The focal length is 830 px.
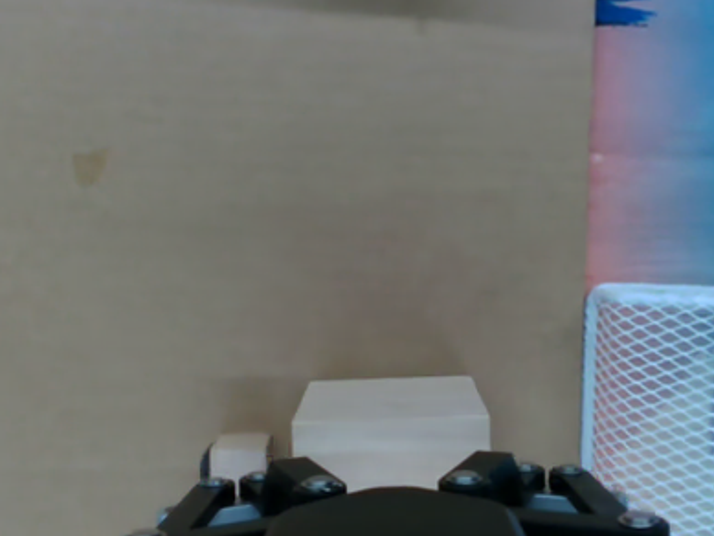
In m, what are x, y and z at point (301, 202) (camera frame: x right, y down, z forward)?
(-0.021, -0.025, 0.315)

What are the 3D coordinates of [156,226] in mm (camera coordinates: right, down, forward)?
(-75, -16, 316)

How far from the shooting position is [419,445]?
0.222 metres

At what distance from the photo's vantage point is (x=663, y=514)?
1.061 feet

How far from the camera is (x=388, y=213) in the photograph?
31.6cm

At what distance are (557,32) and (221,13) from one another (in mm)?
127

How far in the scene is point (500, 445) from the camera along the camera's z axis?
321 millimetres

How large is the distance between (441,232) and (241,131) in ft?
0.278

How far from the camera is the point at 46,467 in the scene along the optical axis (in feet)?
1.051

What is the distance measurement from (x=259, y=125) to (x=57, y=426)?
0.136 metres

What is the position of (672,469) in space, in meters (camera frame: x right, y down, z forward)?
(0.124, 0.079, 0.322)

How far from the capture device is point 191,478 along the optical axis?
32.0cm

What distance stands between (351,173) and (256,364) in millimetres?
81

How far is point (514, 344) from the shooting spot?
1.047 ft

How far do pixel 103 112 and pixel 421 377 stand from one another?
0.510 feet

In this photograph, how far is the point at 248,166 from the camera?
315 mm

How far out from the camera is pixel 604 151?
319 mm

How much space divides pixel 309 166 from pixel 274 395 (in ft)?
0.290
